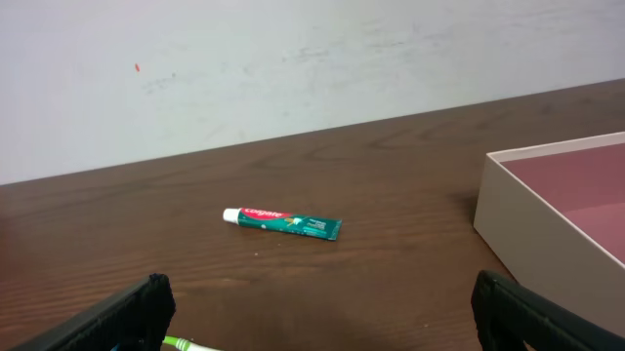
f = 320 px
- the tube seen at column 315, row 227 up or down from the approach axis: Down
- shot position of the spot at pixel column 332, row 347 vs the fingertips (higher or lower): Lower
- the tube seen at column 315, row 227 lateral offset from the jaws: Right: 1 millimeter
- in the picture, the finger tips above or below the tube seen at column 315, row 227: Below
